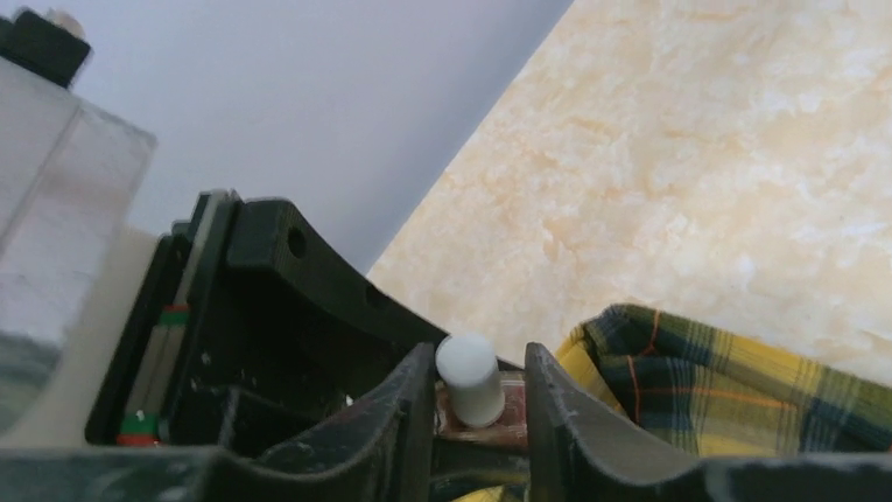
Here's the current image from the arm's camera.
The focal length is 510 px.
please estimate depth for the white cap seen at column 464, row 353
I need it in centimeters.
12.9 centimeters.
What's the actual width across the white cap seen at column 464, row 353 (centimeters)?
1.3 centimeters.
